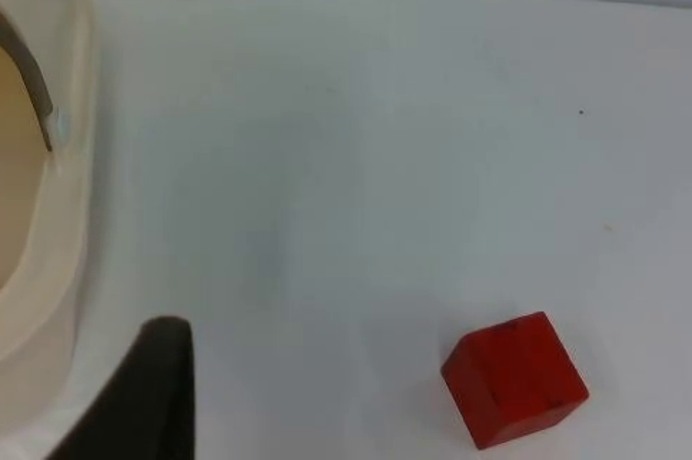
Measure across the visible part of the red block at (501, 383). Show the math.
True size: about 6.9 cm
Endpoints: (456, 406), (566, 352)
Size in pixels = sqrt((566 - 456)^2 + (406 - 352)^2) = 123 px
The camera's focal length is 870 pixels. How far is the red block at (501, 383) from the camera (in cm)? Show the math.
Depth = focal length * true size / size in pixels = 870 * 6.9 / 123 = 48.8 cm
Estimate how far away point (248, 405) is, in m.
0.490
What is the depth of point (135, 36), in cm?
65.2
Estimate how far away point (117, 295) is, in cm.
52.7
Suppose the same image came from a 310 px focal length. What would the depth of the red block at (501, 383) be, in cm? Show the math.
Depth = focal length * true size / size in pixels = 310 * 6.9 / 123 = 17.4 cm
